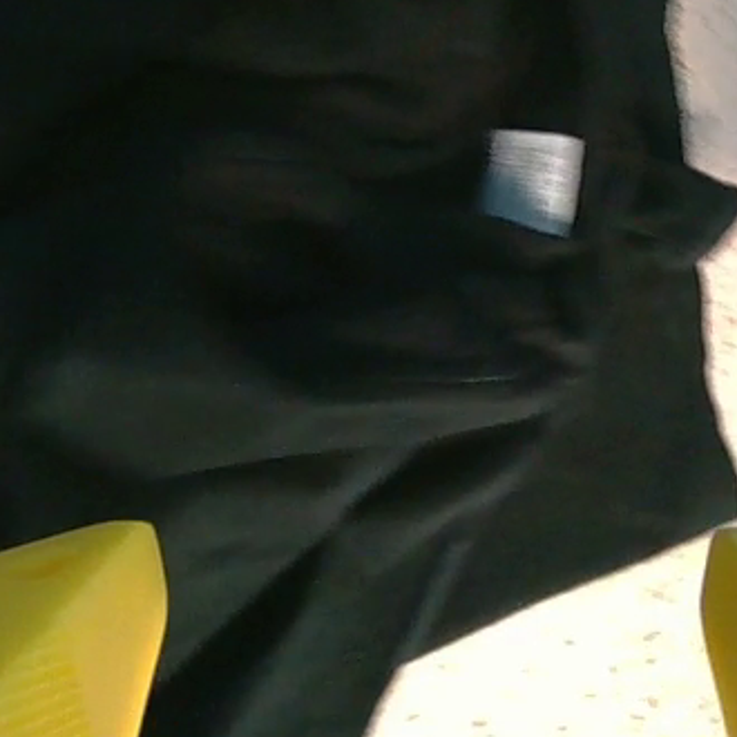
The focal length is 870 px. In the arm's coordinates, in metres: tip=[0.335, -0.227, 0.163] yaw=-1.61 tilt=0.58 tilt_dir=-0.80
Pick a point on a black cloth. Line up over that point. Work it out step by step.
Black cloth: at (123, 235)
Spot straight below the gripper: (259, 406)
Offset right in the image ≈ -0.023 m
Offset up in the image ≈ 0.032 m
Image right, in the arm's axes = (cos(yaw), sin(yaw)) = (cos(-1.61), sin(-1.61)) = (-0.039, -0.999)
Image up, in the arm's axes = (-sin(yaw), cos(yaw)) = (0.999, -0.039)
Move = offset right × image right + offset up × image up = -0.023 × (-0.039, -0.999) + 0.032 × (0.999, -0.039) = (0.033, 0.022) m
Goal = tip + move = (0.335, -0.227) + (0.033, 0.022) = (0.368, -0.205) m
Distance to move = √(0.033² + 0.022²) = 0.040 m
Lined up already (within 0.02 m)? 0.040 ≥ 0.02, so no
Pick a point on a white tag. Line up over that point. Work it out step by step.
White tag: at (537, 168)
Spot straight below the gripper: (259, 406)
Offset right in the image ≈ 0.077 m
Offset up in the image ≈ 0.046 m
Image right, in the arm's axes = (cos(yaw), sin(yaw)) = (cos(-1.61), sin(-1.61)) = (-0.039, -0.999)
Image up, in the arm's axes = (-sin(yaw), cos(yaw)) = (0.999, -0.039)
Move = offset right × image right + offset up × image up = 0.077 × (-0.039, -0.999) + 0.046 × (0.999, -0.039) = (0.043, -0.079) m
Goal = tip + move = (0.335, -0.227) + (0.043, -0.079) = (0.378, -0.306) m
Distance to move = √(0.043² + (-0.079)²) = 0.090 m
Lined up already (within 0.02 m)? 0.090 ≥ 0.02, so no
